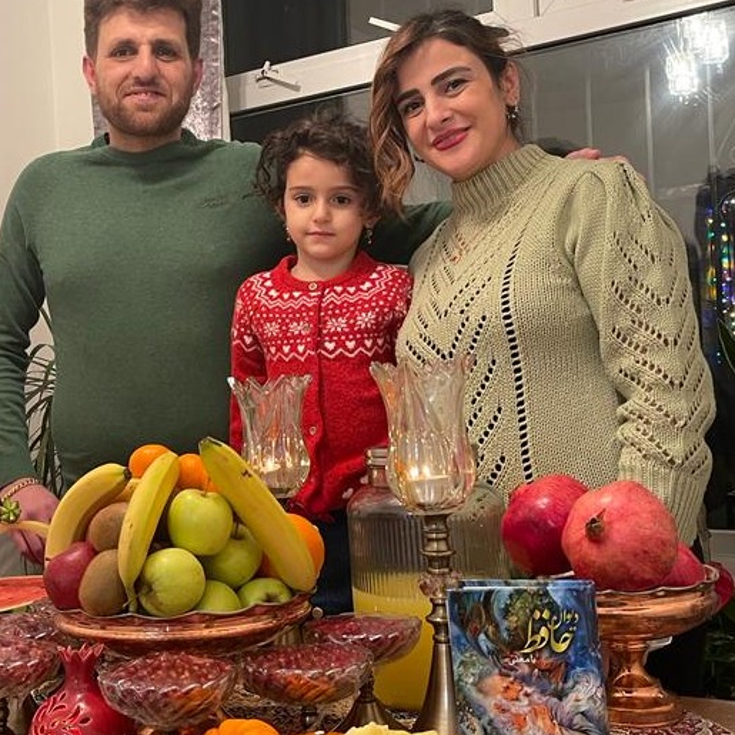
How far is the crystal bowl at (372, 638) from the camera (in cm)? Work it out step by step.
Endpoints: (305, 633), (417, 641)
Real size ≈ 11.4 cm
Size in pixels = sqrt((417 - 305)^2 + (641 - 633)^2) = 112 px
Focal length ≈ 1050 px
Distance = focal length * real size / size in pixels = 1050 * 11.4 / 112 = 106.9 cm
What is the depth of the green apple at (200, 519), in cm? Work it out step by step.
Endpoints: (200, 490), (200, 557)
Real size ≈ 6.6 cm
Size in pixels = 557 - 490 = 67 px
Distance = focal length * real size / size in pixels = 1050 * 6.6 / 67 = 103.4 cm
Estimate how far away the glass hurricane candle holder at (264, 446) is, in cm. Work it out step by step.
Endpoints: (280, 377), (283, 500)
Real size ≈ 15.6 cm
Size in pixels = sqrt((283 - 280)^2 + (500 - 377)^2) = 123 px
Distance = focal length * real size / size in pixels = 1050 * 15.6 / 123 = 133.2 cm
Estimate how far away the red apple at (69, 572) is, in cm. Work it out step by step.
Endpoints: (80, 541), (60, 610)
Real size ≈ 7.2 cm
Size in pixels = sqrt((80 - 60)^2 + (610 - 541)^2) = 72 px
Distance = focal length * real size / size in pixels = 1050 * 7.2 / 72 = 105.0 cm
